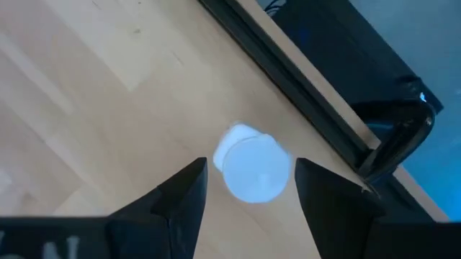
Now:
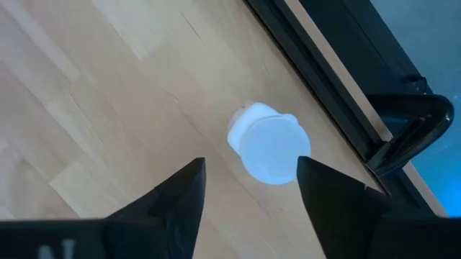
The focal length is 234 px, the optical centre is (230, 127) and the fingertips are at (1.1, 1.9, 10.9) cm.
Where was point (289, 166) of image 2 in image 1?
[274, 181]
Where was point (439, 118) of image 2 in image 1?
[420, 123]
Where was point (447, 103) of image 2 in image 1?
[427, 108]
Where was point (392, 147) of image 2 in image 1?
[379, 154]
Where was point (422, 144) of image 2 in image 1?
[407, 149]
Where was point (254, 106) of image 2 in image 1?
[235, 128]
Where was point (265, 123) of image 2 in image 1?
[244, 144]
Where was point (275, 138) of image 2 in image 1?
[255, 158]
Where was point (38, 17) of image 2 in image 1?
[34, 59]
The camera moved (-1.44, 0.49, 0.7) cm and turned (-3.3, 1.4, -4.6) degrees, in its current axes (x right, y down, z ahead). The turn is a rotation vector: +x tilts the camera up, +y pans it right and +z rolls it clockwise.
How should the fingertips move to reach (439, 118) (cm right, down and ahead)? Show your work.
In image 1: (420, 123)
Lens distortion: small
With the camera's turn undone = (420, 123) rotated by (3.3, -1.4, 4.6) degrees = (411, 124)
Disparity in x = 411 - 439 = -28 px
Pixels from centre = 411 - 230 = 181 px
Depth = (focal length * move right - pixels from centre * move ahead) / disparity = (234 * (-1.44) - 181 * 0.7) / (-28) = (-336.96 - 126.7) / (-28) = -463.66 / (-28) = 16.6 cm
Right of the camera: about 15.1 cm
Down from the camera: about -0.7 cm
Offset = (right, down, depth) - fingertips = (15.1, -0.7, 16.6) - (1.1, 1.9, 10.9) = (14.0, -2.6, 5.7) cm
Between the fingers? no
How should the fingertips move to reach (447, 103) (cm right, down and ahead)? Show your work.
In image 1: (427, 108)
Lens distortion: small
With the camera's turn undone = (427, 108) rotated by (3.3, -1.4, 4.6) degrees = (420, 110)
Disparity in x = 420 - 447 = -27 px
Pixels from centre = 420 - 230 = 190 px
Depth = (focal length * move right - pixels from centre * move ahead) / disparity = (234 * (-1.44) - 190 * 0.7) / (-27) = (-336.96 - 133) / (-27) = -469.96 / (-27) = 17.4 cm
Right of the camera: about 16.4 cm
Down from the camera: about -1.9 cm
Offset = (right, down, depth) - fingertips = (16.4, -1.9, 17.4) - (1.1, 1.9, 10.9) = (15.3, -3.8, 6.5) cm
Between the fingers? no
